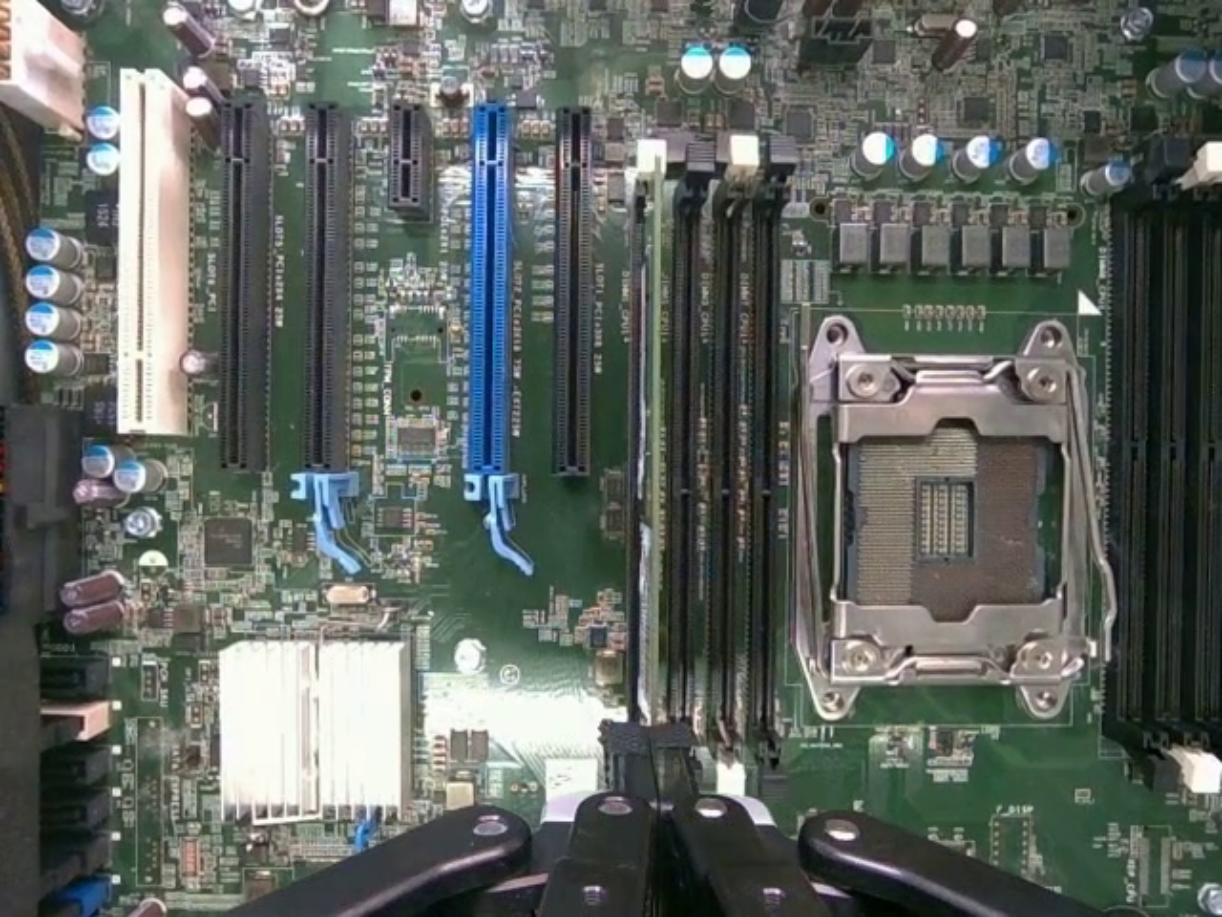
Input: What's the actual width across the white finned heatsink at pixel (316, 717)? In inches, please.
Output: 1.8
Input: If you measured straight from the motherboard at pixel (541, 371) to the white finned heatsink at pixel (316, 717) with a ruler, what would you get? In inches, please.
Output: 4.0
